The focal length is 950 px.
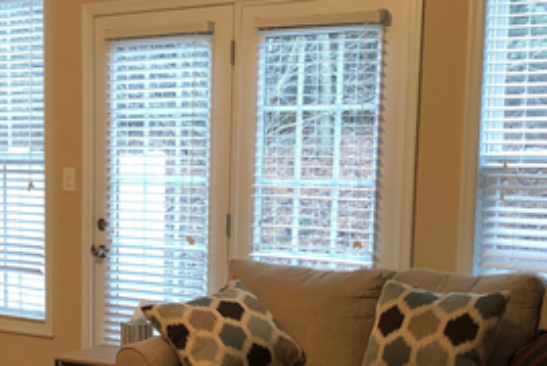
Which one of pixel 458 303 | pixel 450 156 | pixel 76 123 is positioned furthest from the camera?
pixel 76 123

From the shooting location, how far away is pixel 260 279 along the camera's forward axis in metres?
4.03

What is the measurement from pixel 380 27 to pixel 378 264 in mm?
1008

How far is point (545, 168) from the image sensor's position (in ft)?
13.0

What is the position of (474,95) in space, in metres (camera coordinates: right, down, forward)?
(0.79, -0.35, 4.07)

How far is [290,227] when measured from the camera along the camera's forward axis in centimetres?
441

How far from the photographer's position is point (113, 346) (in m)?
4.18

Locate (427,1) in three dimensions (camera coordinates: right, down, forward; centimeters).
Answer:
(62, -74, 415)

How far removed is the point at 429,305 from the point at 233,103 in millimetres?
1481

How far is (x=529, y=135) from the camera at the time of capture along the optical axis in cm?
400

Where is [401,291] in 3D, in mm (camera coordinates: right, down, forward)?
(464, 403, 3622)

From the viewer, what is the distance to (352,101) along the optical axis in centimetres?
428

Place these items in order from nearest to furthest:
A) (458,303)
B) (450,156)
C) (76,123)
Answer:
(458,303)
(450,156)
(76,123)

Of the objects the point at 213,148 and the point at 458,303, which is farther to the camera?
the point at 213,148

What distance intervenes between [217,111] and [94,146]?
73cm

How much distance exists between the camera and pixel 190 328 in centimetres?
360

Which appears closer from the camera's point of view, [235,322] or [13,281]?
[235,322]

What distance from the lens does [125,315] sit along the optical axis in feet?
15.7

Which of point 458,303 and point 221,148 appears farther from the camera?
point 221,148

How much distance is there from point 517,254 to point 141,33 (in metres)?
2.01

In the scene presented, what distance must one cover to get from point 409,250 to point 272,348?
0.84 metres

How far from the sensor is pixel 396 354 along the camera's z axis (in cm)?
346

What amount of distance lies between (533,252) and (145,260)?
5.94ft
